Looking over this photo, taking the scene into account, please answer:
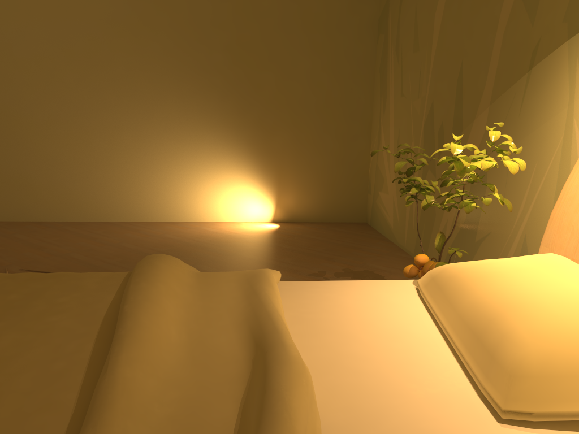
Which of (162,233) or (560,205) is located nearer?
(560,205)

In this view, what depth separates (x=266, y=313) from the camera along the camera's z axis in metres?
1.22

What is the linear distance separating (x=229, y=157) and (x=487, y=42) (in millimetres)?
2434

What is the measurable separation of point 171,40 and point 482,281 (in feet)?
11.7

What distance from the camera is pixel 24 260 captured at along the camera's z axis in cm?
317

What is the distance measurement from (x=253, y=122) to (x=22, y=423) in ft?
12.2

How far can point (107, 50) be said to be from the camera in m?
4.11

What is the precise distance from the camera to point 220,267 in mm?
3168

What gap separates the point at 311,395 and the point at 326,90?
12.6 feet

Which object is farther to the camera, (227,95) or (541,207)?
(227,95)

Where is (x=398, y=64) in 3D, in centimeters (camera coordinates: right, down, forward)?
(84, -117, 385)

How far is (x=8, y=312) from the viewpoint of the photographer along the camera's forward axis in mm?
1291

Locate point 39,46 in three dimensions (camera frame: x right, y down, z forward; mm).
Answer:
(-2013, -1376, 4035)

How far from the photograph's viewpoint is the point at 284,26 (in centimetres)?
425

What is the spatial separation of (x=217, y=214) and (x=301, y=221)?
30.1 inches

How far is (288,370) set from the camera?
851 millimetres

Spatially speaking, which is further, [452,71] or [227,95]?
[227,95]

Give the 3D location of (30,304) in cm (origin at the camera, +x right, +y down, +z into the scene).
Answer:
(-69, 23, 134)

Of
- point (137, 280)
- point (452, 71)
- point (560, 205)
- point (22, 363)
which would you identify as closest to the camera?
point (22, 363)

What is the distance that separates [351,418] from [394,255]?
8.84 feet

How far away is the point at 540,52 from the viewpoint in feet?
6.99

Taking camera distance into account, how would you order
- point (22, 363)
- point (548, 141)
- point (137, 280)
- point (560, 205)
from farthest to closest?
1. point (548, 141)
2. point (560, 205)
3. point (137, 280)
4. point (22, 363)

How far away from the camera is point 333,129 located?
448 cm
